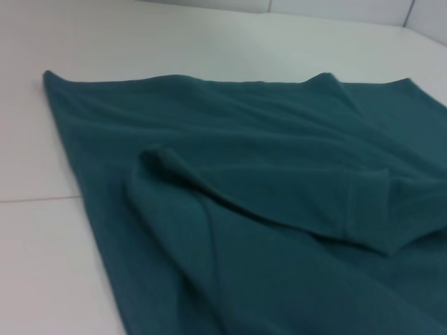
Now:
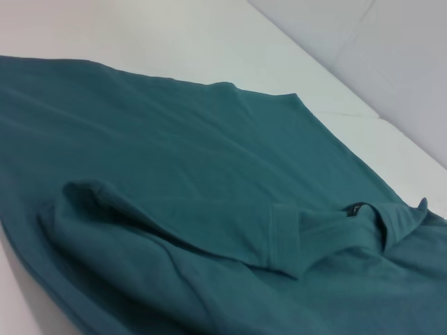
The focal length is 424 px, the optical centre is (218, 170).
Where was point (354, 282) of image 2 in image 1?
out of view
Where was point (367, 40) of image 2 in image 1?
out of view
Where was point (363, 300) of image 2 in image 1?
out of view
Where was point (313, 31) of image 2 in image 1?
out of view
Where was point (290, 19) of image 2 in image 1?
out of view
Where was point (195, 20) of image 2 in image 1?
[363, 71]
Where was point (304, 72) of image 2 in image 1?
out of view
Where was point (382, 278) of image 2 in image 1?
out of view
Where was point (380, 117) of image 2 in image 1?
out of view
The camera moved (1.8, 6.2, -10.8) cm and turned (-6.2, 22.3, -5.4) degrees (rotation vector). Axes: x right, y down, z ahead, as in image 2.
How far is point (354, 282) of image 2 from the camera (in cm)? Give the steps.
Same point in image 1: out of view, so can't triangulate
Estimated depth ≈ 38.1 cm
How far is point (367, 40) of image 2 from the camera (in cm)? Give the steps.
Same point in image 1: out of view, so can't triangulate
Estimated depth ≈ 98.0 cm
